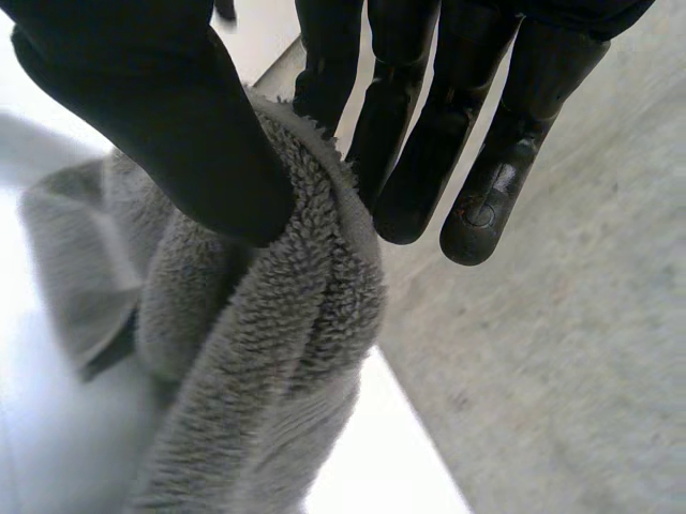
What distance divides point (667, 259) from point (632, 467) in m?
0.266

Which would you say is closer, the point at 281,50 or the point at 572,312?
the point at 572,312

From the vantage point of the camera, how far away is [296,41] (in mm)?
909

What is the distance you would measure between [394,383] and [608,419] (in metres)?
0.293

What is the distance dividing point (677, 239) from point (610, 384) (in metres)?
0.206

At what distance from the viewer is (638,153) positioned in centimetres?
57.0

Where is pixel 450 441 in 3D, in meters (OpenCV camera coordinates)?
(0.169, 0.286, 0.637)

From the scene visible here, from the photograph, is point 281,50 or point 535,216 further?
point 281,50

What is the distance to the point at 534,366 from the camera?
0.595 metres

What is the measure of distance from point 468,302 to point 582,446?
238mm

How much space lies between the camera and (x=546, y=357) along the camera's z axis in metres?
0.590

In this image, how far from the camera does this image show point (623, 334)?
1.799ft

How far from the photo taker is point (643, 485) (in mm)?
516

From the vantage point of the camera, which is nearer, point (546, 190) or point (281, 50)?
point (546, 190)

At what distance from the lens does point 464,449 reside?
0.626 metres

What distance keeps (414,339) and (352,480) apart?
0.891ft

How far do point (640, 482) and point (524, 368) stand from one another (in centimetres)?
18.0

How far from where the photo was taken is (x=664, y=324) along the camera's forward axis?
52.9cm

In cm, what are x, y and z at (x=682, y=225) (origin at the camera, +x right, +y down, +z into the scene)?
(43.8, -3.6, 53.4)

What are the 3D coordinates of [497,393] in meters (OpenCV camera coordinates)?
(0.232, 0.205, 0.614)

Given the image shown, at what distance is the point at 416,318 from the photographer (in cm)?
69.3
